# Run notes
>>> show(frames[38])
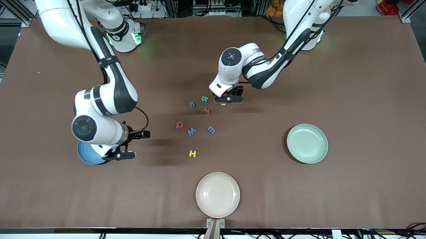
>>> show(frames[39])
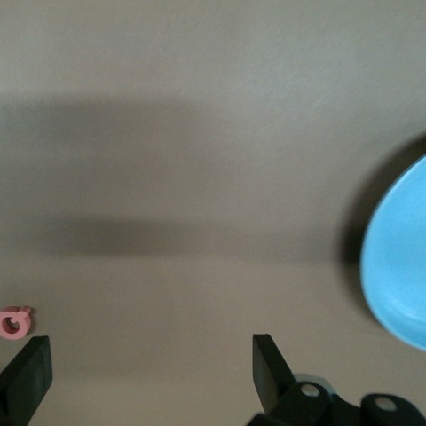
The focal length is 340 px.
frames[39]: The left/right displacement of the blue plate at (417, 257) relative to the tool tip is 21.5 centimetres to the right.
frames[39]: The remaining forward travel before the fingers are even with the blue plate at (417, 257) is 12.0 centimetres.
